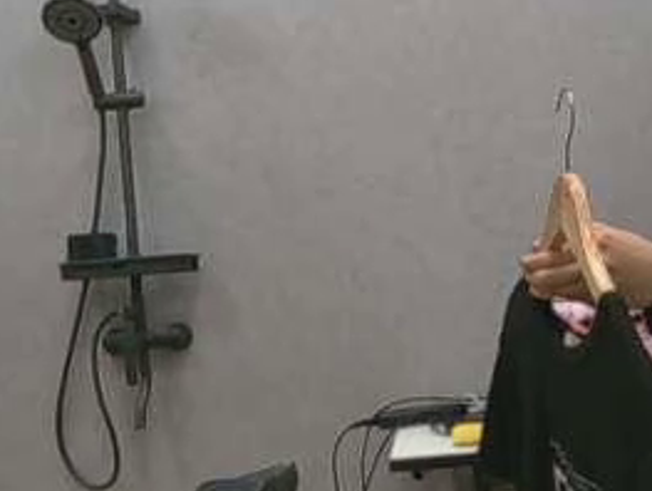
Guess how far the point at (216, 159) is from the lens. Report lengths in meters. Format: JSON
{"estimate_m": 2.26}
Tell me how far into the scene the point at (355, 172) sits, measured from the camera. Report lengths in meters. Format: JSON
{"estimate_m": 2.21}
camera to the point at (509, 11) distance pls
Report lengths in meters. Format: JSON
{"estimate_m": 2.17}
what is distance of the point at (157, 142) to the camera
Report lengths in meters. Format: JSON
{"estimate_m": 2.27}
